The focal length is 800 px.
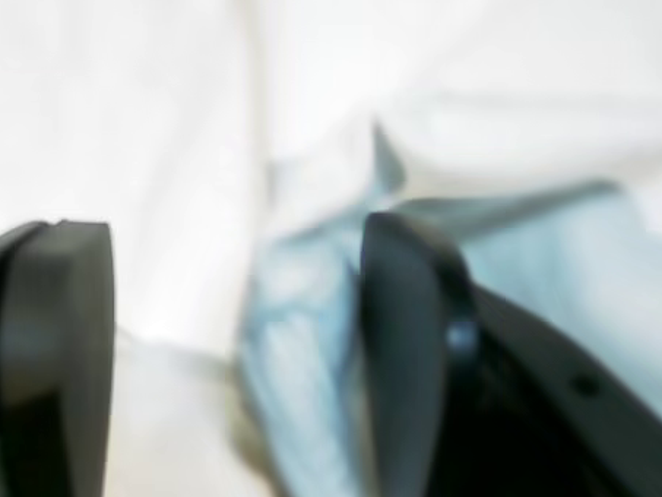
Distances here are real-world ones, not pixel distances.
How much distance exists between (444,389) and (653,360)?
0.214 ft

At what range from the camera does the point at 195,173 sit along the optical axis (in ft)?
0.581

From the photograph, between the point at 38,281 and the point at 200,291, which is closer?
the point at 38,281

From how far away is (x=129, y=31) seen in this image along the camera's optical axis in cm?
18.6

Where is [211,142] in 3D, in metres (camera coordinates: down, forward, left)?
(-0.023, 0.176, 0.027)

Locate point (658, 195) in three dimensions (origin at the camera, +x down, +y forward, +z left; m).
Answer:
(-0.008, 0.137, -0.052)

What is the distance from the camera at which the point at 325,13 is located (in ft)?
0.538

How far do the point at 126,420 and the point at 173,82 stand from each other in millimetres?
79

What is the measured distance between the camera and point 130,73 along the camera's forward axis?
0.609ft

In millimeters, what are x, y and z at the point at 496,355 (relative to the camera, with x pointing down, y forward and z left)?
(11, 86, -17)

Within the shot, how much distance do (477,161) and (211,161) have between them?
5.9 cm

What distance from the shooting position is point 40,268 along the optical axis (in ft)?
0.281

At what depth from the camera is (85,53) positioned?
7.57 inches

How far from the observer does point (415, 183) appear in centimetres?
15.3

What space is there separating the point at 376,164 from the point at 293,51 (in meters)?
0.031

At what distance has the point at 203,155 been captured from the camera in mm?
177

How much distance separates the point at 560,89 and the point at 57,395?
0.101m

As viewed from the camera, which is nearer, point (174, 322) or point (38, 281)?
point (38, 281)

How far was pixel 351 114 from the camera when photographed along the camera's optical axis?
0.161 metres

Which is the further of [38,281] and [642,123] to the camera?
[642,123]

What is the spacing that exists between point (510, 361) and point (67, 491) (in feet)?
0.161
